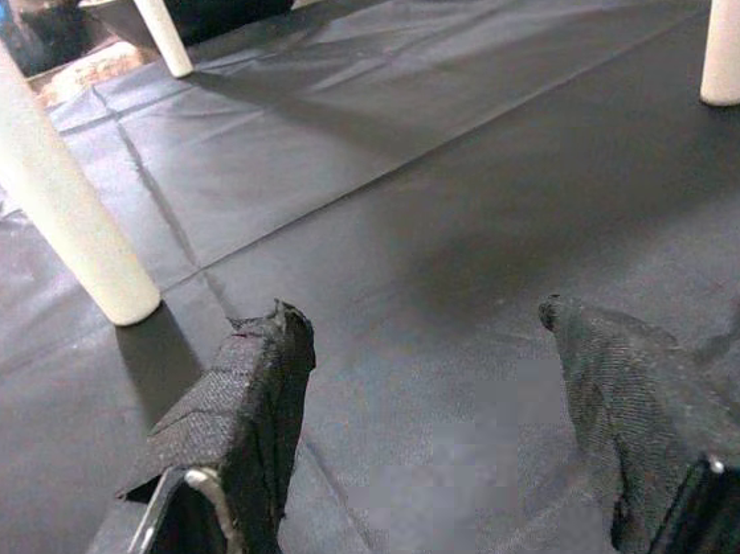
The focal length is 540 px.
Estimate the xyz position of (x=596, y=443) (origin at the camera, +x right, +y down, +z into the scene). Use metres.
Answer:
(0.036, 0.026, 0.083)

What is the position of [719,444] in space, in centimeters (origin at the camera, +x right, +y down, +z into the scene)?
(3.9, 1.9, 5.9)

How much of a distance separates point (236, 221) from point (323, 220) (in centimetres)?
6.3

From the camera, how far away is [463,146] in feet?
1.160

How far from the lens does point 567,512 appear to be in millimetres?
152

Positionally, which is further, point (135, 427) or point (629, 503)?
point (135, 427)

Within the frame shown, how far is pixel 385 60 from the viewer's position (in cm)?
53.1

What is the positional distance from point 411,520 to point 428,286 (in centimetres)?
11.3

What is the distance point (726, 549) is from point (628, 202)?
23.4 centimetres

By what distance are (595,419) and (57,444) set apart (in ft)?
0.744

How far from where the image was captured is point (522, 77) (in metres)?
0.420

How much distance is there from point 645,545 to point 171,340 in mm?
240

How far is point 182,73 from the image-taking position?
671mm

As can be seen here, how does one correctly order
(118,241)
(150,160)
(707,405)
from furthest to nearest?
1. (150,160)
2. (118,241)
3. (707,405)

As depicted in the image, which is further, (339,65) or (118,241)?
(339,65)

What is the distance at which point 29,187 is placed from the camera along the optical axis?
0.789 feet

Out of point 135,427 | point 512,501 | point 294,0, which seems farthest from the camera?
point 294,0

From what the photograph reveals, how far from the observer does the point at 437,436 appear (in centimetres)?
18.6

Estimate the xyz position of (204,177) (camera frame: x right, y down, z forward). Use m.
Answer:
(-0.127, -0.077, 0.421)

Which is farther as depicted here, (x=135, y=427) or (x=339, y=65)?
(x=339, y=65)

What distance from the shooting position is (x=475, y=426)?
0.605ft

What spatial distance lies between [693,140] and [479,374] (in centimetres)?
20.0

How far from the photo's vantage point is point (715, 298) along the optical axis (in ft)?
0.662
